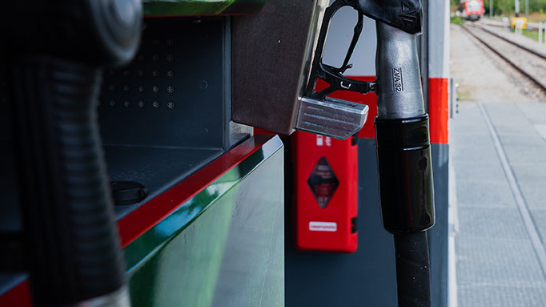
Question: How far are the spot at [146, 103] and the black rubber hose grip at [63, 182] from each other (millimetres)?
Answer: around 633 mm

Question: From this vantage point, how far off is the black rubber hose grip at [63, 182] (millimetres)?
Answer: around 814 mm

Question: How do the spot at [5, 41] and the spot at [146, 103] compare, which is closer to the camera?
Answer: the spot at [5, 41]

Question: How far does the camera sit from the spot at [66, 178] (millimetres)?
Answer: around 814 mm

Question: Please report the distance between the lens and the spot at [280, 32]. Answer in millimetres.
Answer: around 1416 mm

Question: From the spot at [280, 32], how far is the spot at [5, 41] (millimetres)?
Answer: around 629 mm

